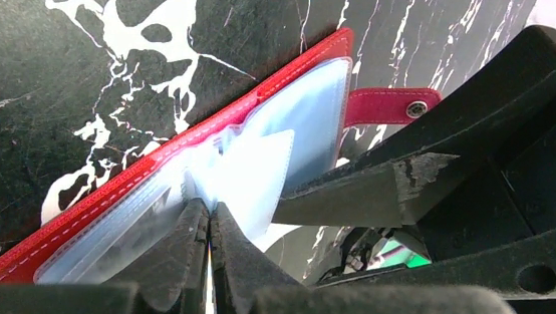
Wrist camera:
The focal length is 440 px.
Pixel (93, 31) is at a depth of 8.8 cm.
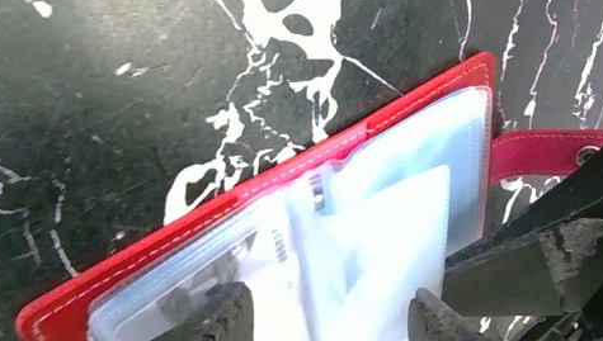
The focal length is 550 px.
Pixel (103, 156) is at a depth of 11.8 cm.
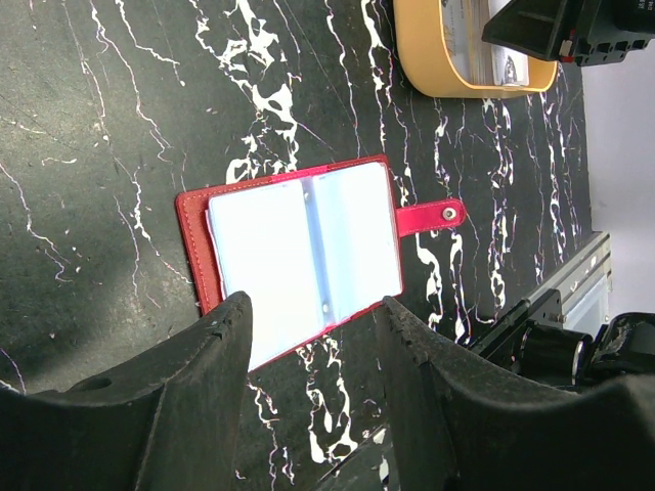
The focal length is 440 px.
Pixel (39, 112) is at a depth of 17.7 cm.
